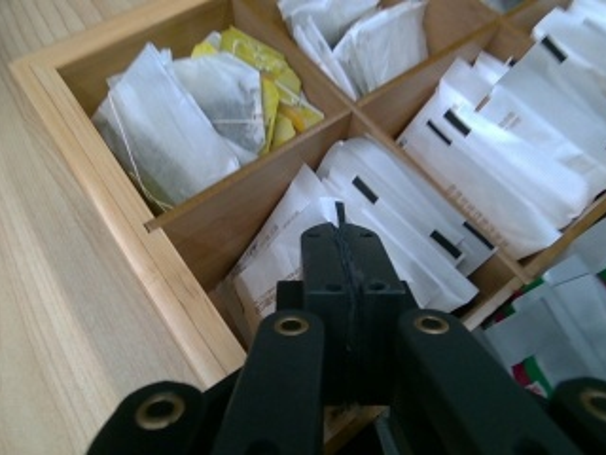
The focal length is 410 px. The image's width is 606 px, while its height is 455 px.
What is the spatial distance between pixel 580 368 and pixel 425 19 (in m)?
0.14

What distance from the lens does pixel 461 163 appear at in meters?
0.12

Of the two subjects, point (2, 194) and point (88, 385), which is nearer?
point (88, 385)

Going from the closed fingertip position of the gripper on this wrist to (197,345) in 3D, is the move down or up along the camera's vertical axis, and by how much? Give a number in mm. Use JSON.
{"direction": "down", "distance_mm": 21}

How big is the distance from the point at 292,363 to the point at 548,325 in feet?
0.21

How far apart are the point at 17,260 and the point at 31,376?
5.2 cm

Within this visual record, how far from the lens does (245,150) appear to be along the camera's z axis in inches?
5.43

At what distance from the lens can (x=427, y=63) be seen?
137mm

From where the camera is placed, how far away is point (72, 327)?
169mm

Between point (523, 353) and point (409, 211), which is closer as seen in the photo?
point (523, 353)

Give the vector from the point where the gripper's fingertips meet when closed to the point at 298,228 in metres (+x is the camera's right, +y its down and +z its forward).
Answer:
(-0.010, -0.006, 0.020)

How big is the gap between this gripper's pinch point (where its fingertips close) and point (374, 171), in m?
0.03

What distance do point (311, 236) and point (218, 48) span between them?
8.2 cm

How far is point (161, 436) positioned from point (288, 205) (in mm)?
93

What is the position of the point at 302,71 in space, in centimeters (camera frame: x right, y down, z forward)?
(0.0, -5.3, 14.0)

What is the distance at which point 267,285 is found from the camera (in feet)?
0.46

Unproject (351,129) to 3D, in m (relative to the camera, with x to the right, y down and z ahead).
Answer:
(0.015, -0.031, 0.132)

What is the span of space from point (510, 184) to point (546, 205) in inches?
0.46

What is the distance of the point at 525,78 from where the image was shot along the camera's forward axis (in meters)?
0.13

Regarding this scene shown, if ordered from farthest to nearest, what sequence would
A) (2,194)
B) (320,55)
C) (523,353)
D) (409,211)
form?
1. (2,194)
2. (320,55)
3. (409,211)
4. (523,353)

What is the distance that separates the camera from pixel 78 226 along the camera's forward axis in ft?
0.62

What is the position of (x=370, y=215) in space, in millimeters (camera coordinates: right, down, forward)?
(20, -4, 124)

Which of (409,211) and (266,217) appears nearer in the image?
(409,211)

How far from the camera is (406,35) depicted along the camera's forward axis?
16.2cm

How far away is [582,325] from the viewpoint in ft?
0.28

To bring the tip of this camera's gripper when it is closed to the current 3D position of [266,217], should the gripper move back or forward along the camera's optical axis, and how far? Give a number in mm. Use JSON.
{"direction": "forward", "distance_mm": 31}

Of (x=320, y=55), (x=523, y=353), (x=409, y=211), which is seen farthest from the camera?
(x=320, y=55)
